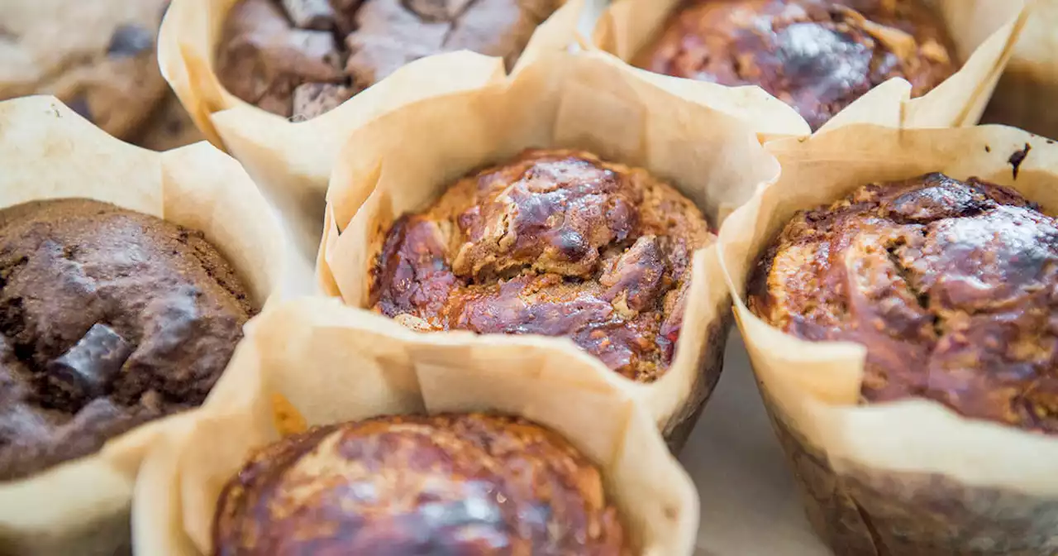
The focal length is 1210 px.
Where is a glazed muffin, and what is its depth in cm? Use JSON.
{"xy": [419, 492], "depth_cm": 19.8}
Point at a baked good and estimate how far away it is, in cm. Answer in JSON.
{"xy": [548, 257], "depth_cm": 24.3}
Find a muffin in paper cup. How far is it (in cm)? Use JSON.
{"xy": [558, 123], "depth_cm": 28.1}
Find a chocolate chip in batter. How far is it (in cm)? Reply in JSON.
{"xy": [89, 364], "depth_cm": 21.8}
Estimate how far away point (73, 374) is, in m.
0.218
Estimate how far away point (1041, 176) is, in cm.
24.5
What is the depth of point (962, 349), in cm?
21.2
